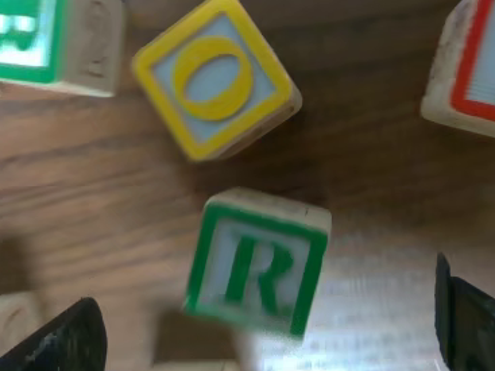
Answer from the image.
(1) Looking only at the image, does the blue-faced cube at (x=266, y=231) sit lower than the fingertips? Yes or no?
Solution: No.
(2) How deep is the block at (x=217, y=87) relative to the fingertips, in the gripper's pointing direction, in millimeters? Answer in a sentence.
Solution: The block at (x=217, y=87) lies ahead of the gripper tips, along the gripper axis, by 31 mm.
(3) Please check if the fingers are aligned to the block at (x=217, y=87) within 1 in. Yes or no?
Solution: no
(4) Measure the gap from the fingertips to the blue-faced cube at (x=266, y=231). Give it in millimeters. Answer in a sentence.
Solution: From the end effector fingertips to the blue-faced cube at (x=266, y=231) it is 22 mm.
